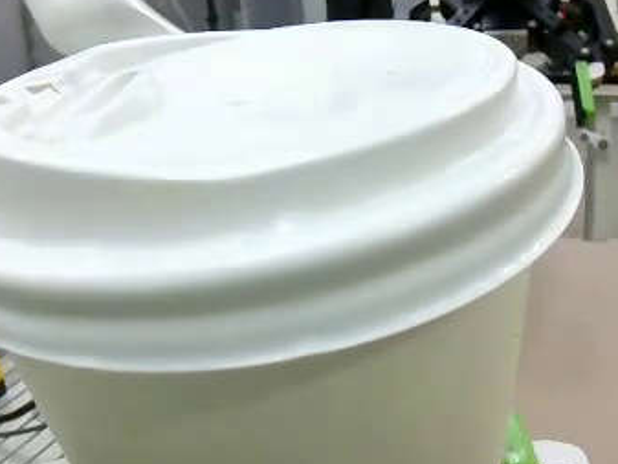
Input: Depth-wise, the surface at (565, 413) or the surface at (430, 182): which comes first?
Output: the surface at (430, 182)
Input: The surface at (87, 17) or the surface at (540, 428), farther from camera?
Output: the surface at (87, 17)
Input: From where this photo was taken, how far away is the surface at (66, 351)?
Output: about 6.2 cm
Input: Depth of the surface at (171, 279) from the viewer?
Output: about 5.7 cm
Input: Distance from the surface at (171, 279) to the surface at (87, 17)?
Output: about 66.5 cm
